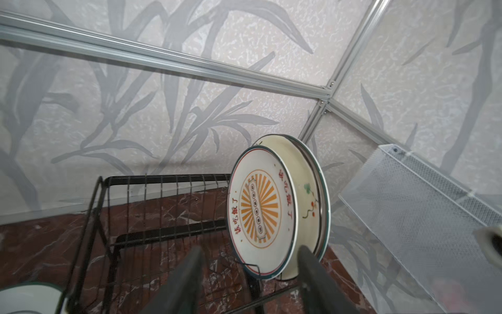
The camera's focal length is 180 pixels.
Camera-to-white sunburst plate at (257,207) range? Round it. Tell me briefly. Around 0.28 m.
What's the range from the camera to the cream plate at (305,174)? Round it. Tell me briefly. Somewhere near 0.22 m.
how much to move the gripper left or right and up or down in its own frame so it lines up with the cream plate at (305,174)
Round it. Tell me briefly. Move the gripper 0.07 m right and 0.03 m down.
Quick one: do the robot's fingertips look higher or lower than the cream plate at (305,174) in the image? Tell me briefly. The robot's fingertips are lower in the image.
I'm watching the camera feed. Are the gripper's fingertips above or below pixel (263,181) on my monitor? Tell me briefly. The gripper's fingertips appear below pixel (263,181) in the image.
